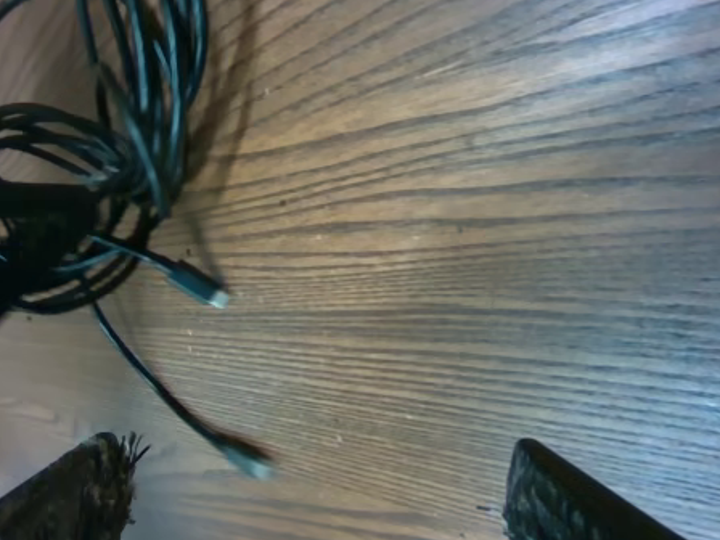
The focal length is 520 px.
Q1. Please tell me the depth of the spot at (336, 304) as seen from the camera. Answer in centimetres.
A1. 20.4 centimetres.

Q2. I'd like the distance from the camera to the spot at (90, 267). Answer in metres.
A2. 0.239 metres.

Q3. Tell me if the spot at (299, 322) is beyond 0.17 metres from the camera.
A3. Yes.

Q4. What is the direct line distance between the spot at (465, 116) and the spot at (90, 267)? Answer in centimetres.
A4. 18.5 centimetres.

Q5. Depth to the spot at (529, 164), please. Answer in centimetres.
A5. 14.6 centimetres.

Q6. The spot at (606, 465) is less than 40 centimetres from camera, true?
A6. Yes.

